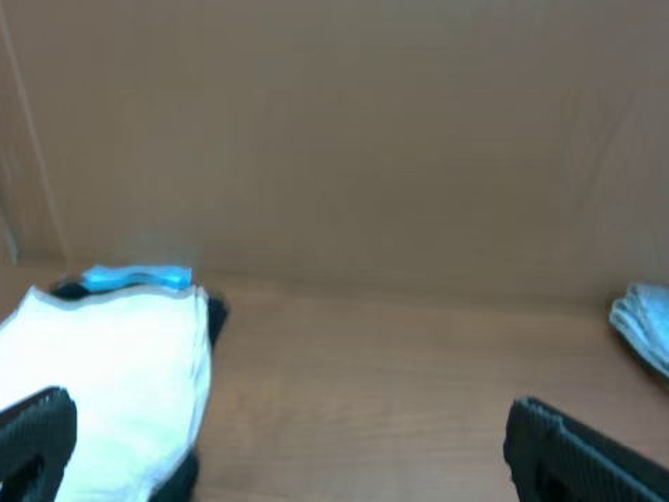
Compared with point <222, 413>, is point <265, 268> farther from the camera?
Yes

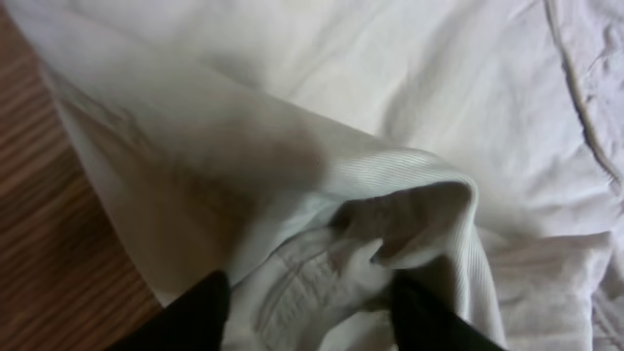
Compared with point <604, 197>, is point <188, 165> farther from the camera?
No

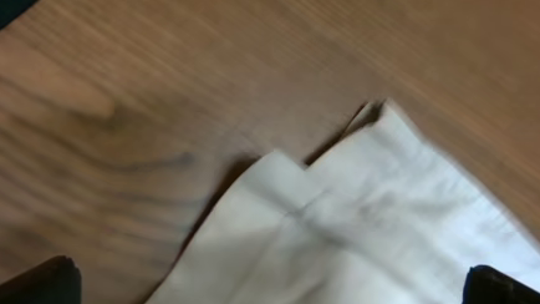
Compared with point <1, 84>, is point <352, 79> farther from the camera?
Yes

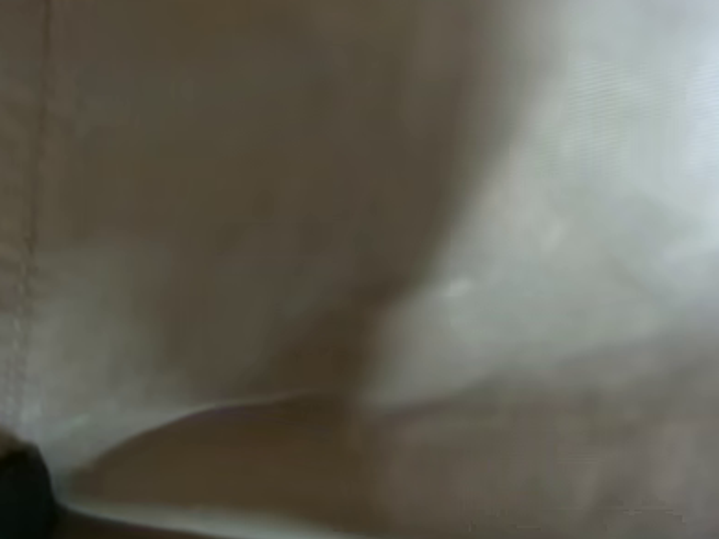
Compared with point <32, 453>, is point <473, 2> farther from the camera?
No

